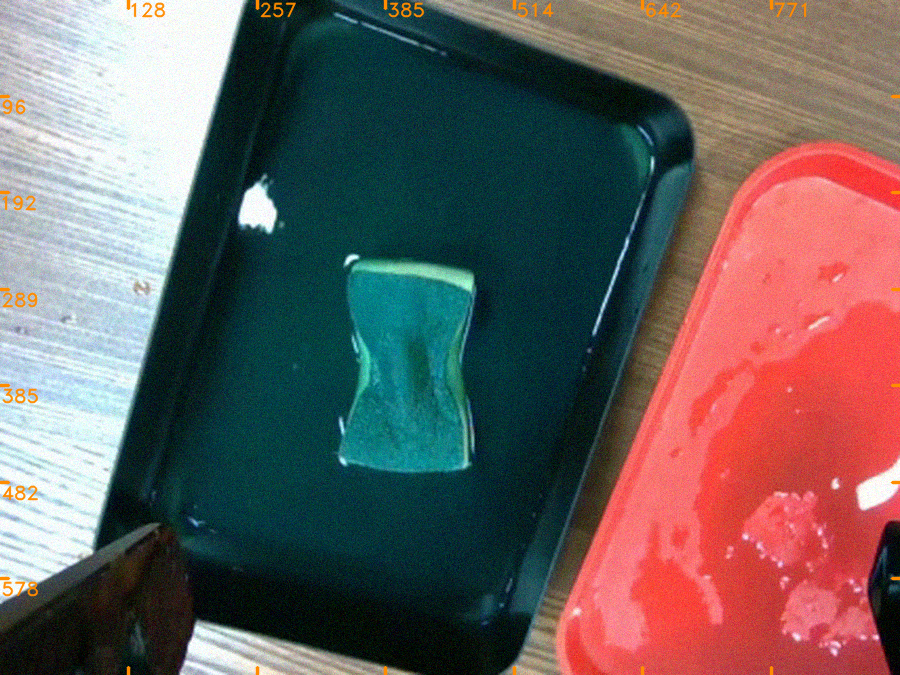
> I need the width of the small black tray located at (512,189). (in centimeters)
19.6
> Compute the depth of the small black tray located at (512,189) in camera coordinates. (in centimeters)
31.2
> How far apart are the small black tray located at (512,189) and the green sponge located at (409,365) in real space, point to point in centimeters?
9.2
